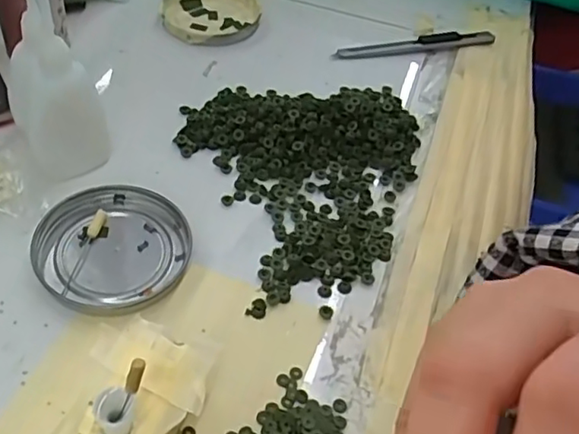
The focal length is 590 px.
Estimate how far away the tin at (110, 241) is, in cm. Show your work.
Endpoints: (29, 248), (192, 248)
Physical size ≈ 8.5 cm
Size in the image = 192 − 29 = 163 px
Distance from the camera = focal length × physical size ÷ size in the image = 590 × 8.5 ÷ 163 = 30.8 cm
